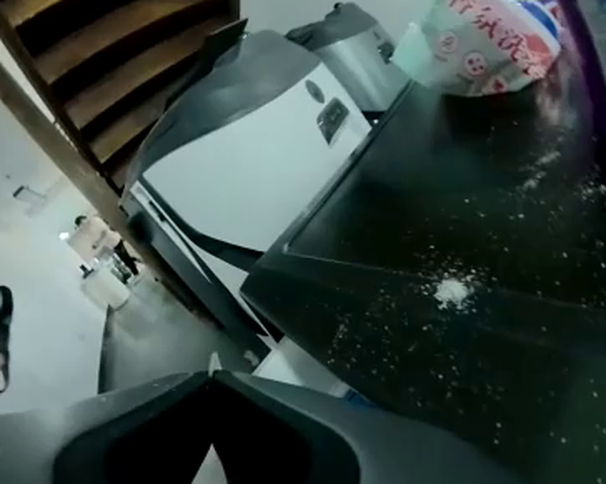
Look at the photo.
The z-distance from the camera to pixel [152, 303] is 100 inches.
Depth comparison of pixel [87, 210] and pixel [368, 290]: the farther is pixel [87, 210].
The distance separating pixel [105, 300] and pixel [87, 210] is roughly 66 inches.
